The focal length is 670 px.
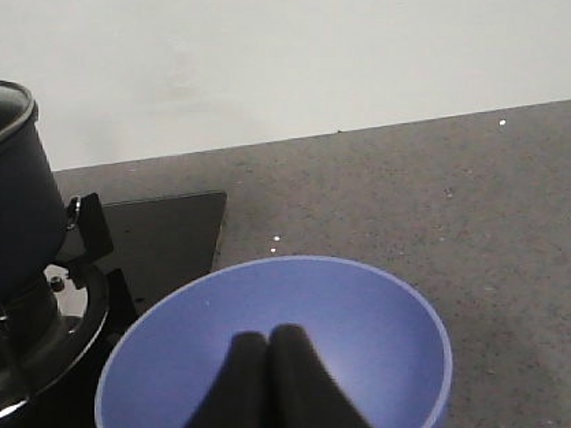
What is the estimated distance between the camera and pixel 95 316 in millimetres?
438

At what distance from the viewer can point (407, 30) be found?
61.5 cm

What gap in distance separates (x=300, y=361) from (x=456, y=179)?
46.0 cm

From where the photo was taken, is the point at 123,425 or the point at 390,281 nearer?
the point at 123,425

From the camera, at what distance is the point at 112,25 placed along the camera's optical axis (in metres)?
0.60

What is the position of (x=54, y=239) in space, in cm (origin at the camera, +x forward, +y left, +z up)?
(40.3, 14.0, -1.6)

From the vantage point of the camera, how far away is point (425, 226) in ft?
1.60

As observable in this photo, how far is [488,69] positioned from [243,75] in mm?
232

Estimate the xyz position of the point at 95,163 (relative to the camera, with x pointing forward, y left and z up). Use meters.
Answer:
(0.675, 0.193, 0.051)

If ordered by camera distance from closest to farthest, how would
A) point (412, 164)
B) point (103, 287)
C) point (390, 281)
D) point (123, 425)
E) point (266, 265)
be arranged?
1. point (123, 425)
2. point (390, 281)
3. point (266, 265)
4. point (103, 287)
5. point (412, 164)

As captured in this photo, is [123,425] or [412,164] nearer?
[123,425]

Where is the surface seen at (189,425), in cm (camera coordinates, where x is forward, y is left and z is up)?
(8.3, 1.2, -2.6)

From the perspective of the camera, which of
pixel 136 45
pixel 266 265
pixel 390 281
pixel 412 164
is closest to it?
pixel 390 281

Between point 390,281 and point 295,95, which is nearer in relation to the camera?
point 390,281

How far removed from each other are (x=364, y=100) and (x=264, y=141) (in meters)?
0.11

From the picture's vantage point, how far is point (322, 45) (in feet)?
2.03

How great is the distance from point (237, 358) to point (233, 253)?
1.312ft

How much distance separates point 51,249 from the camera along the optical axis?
0.40m

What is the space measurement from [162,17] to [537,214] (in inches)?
14.18

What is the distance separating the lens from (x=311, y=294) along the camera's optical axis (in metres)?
0.35

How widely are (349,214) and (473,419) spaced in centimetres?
21.5

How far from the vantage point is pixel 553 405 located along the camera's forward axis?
333 millimetres

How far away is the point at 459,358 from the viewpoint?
1.212 ft
